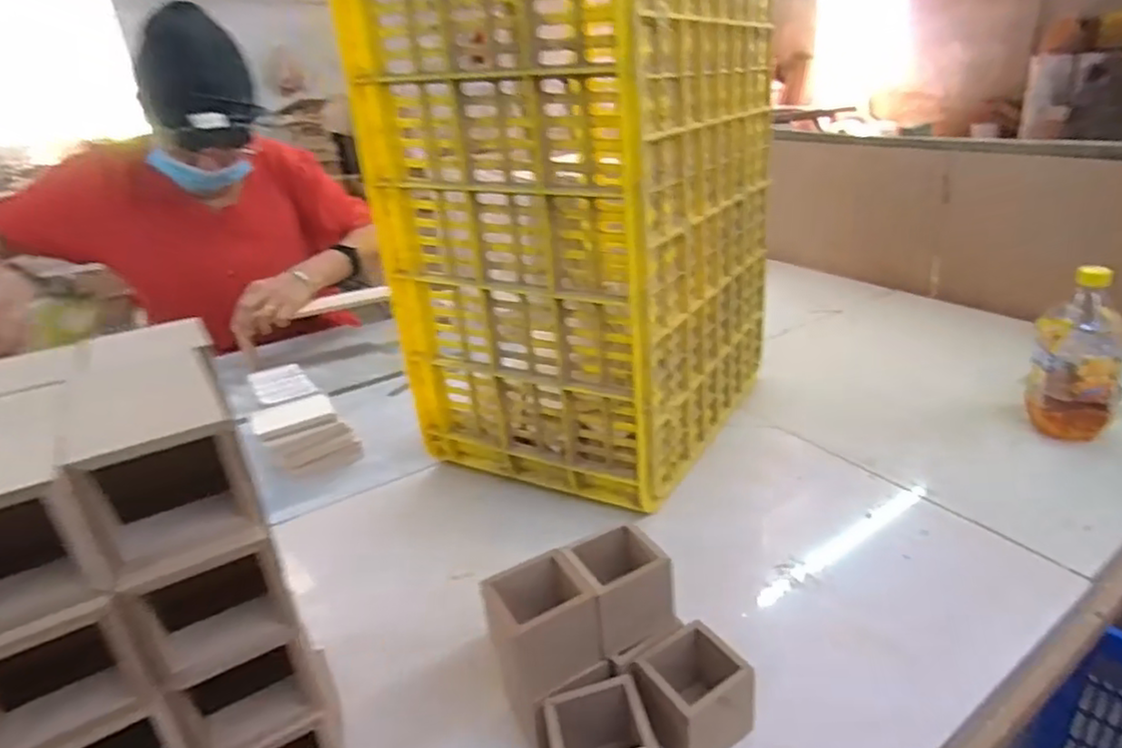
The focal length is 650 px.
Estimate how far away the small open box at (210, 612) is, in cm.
33.7
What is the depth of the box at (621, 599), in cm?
49.1
